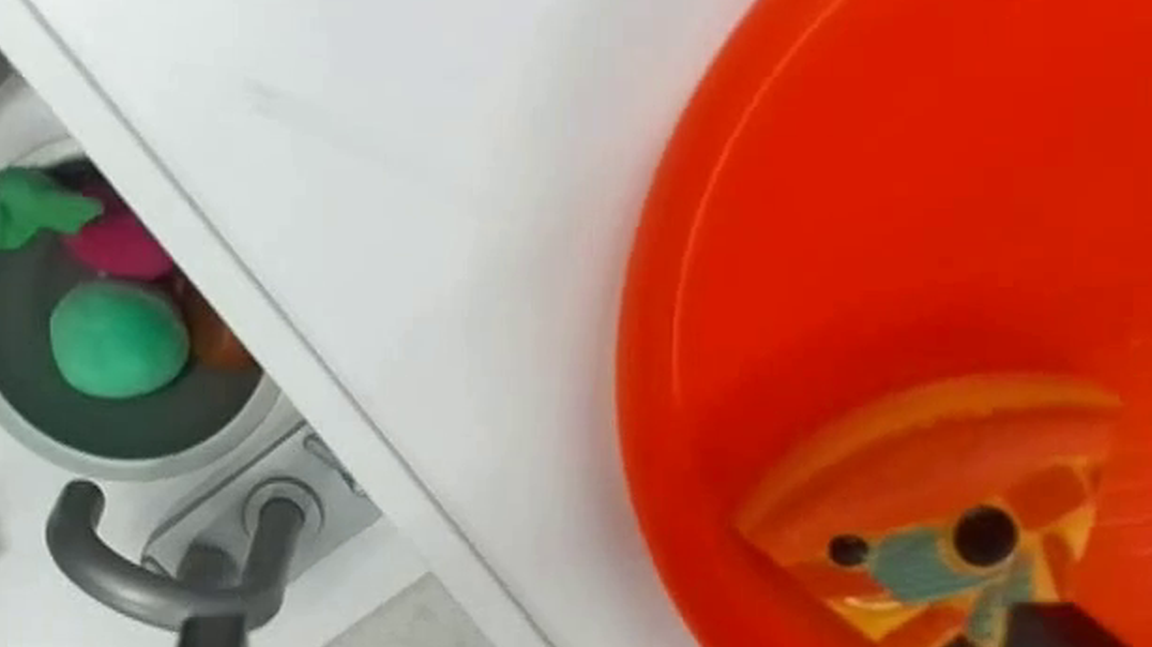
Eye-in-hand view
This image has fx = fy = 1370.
> How wide does the hand have to open to take the toy pizza slice at pixel (920, 514)?
48 mm
> What's the distance from my viewpoint to the toy pizza slice at pixel (920, 514)?
239 mm
> What depth does the camera see the orange plate at pixel (1128, 134) at?
235 mm
